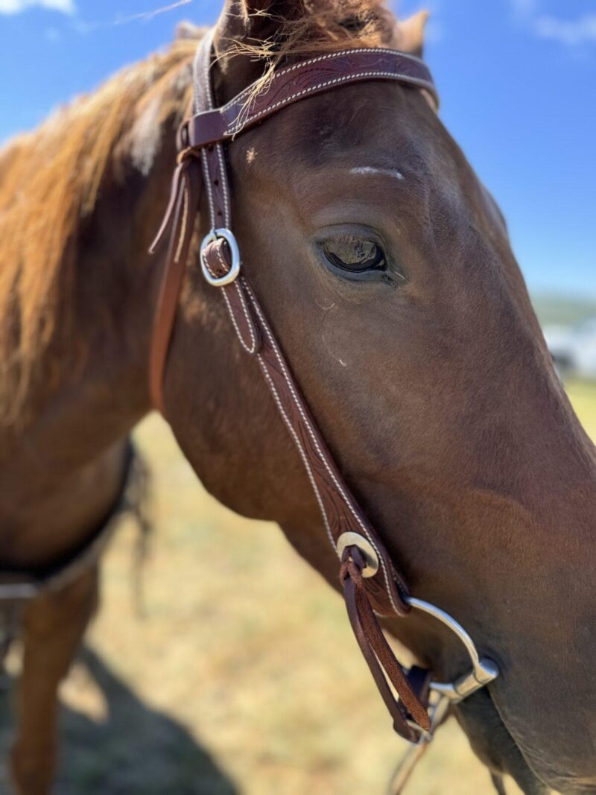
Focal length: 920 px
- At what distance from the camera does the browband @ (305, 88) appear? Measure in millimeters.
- 623 mm
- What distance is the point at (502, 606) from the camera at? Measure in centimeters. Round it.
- 57 cm
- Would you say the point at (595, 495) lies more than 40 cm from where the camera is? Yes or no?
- yes
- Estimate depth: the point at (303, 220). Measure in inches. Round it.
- 24 in
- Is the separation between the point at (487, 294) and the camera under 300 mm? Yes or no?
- no
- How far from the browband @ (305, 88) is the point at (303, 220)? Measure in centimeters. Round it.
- 9 cm
